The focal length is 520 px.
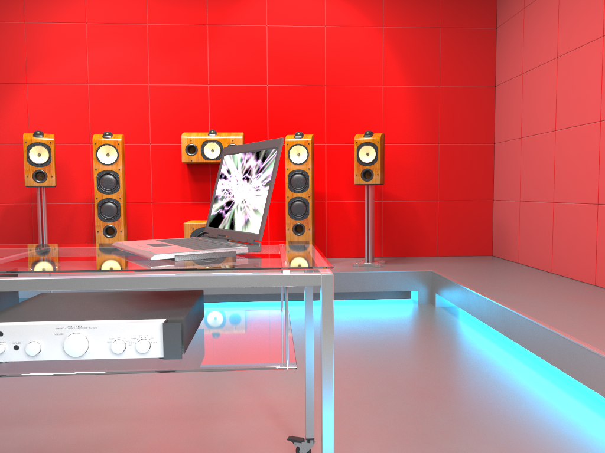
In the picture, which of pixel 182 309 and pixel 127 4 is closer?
pixel 182 309

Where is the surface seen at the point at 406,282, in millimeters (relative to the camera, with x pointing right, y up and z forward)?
(769, -416, 3863)

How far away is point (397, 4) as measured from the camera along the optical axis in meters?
4.50

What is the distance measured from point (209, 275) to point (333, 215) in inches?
141

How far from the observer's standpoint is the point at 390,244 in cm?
464

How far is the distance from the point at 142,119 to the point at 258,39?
1196mm

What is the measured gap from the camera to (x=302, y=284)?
1061 mm

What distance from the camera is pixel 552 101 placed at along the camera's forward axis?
3.67 meters

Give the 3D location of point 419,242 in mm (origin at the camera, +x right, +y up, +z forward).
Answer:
(1042, -144, 4656)

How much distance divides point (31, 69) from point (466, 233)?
3974 mm

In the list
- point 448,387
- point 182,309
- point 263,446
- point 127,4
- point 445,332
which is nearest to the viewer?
point 182,309

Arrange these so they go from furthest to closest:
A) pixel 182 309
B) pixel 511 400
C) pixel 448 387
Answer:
pixel 448 387
pixel 511 400
pixel 182 309

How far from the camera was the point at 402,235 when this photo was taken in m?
4.64

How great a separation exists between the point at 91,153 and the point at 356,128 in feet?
7.44

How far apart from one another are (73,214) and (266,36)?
223 cm

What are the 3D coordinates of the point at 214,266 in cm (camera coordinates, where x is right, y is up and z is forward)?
(-18, -8, 107)

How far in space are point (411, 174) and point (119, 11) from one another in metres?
2.84

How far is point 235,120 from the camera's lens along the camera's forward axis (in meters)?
4.49

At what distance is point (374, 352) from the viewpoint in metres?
2.73

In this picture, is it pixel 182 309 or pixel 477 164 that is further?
pixel 477 164

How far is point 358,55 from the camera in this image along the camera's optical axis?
4511mm

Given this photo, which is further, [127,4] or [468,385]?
[127,4]

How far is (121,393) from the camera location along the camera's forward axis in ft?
7.20
